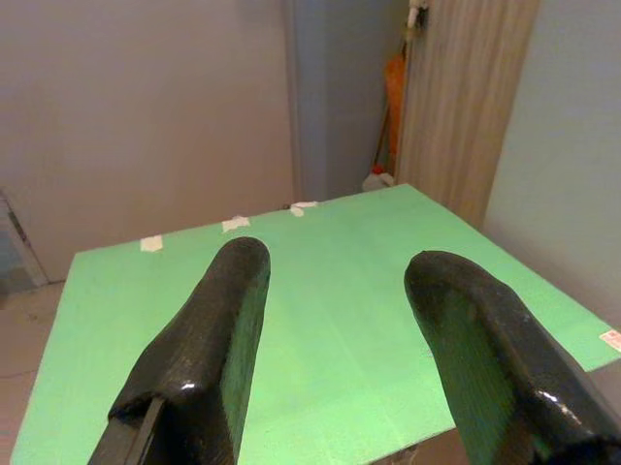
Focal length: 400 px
Input: Find the real distance, not the image one, between the spot at (317, 380) and the spot at (255, 270). [centimetres] A rough figure will do.
Output: 34
Input: Find the real distance, not the image one, between the spot at (465, 206) and the spot at (243, 261). [centimetres] A rough figure will do.
Output: 86
Input: Find the real distance, not the image one, between the spot at (69, 431) and the spot at (82, 271). [centimetres] A rough figure will do.
Output: 27
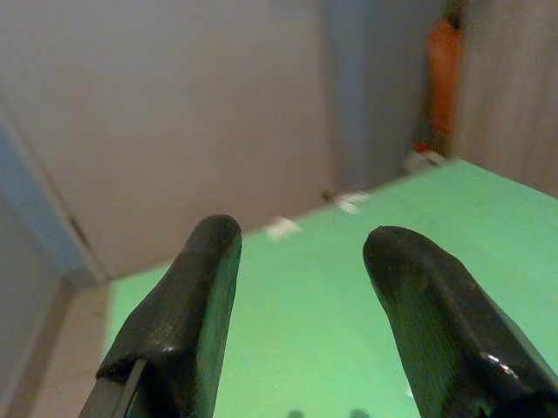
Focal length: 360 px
Input: Find the real distance, not the image one, between the spot at (271, 255) and the spot at (108, 92). [centimetres] A rough figure will do.
Output: 68
Input: Find the real distance, not the image one, between the spot at (183, 294) and the spot at (446, 26). [centimetres] A rough figure will do.
Output: 106
Input: Find the real distance, not the image one, between the spot at (373, 243) and the spot at (295, 377). [centimetres] A rough figure will do.
Output: 26
